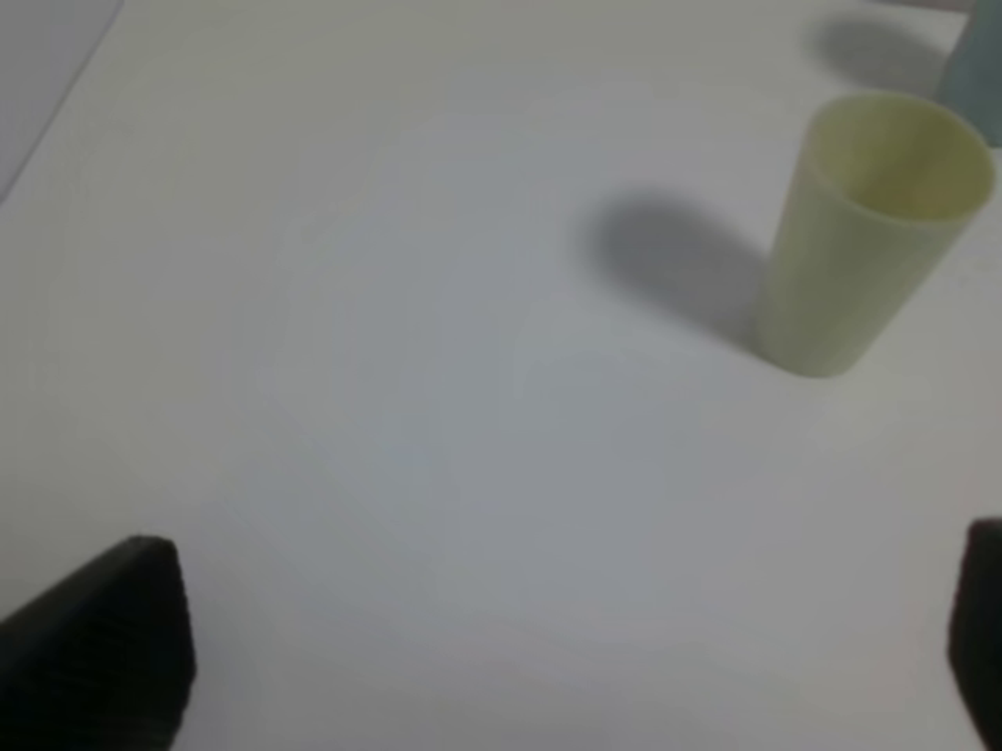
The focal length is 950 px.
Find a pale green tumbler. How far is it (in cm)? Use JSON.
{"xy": [868, 235], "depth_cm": 30.8}
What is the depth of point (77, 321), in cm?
38.1
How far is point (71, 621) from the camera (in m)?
0.091
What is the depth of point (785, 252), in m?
0.350
